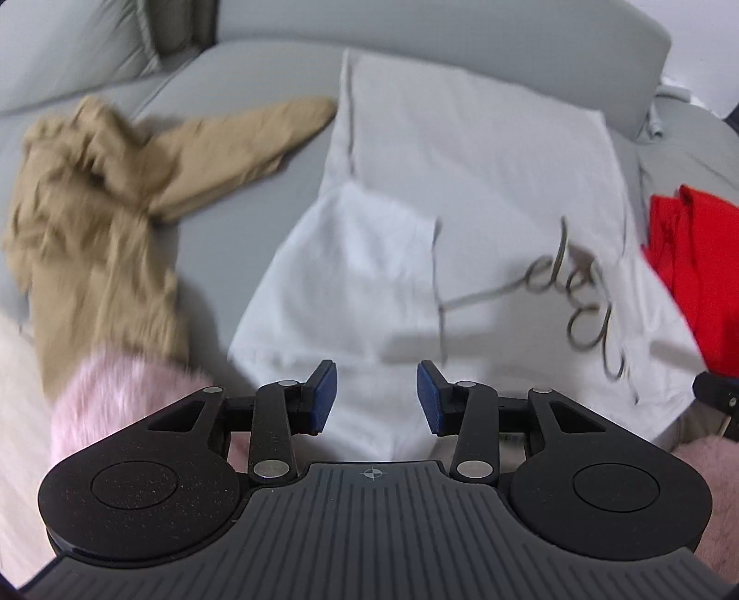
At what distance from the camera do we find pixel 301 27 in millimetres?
481

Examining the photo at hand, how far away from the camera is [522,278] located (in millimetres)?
287

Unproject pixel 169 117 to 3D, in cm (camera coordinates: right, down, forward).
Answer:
(-28.7, -24.3, 37.3)

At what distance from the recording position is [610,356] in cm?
26.1

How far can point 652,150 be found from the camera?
0.436 m

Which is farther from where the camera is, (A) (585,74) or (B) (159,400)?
(A) (585,74)

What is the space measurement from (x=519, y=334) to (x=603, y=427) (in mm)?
198

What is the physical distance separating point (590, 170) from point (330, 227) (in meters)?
0.376

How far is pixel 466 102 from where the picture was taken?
42.4 centimetres

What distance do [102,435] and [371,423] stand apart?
0.165 meters

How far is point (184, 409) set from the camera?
3.17 inches

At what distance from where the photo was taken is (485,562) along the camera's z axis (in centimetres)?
3.7

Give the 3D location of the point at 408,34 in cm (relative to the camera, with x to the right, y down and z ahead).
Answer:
(5.6, -43.2, 46.2)

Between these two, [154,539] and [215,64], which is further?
[215,64]

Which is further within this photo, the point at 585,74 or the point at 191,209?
the point at 585,74

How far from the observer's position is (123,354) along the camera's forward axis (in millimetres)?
182

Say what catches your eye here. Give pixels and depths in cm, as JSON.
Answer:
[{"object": "pink fluffy sleeve", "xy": [120, 397], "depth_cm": 15.1}, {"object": "white T-shirt", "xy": [462, 185], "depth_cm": 33.9}, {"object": "grey sofa seat", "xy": [240, 194], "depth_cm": 30.5}, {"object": "crumpled tan garment", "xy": [97, 208], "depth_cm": 20.8}]

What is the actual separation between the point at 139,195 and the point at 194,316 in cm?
12.2
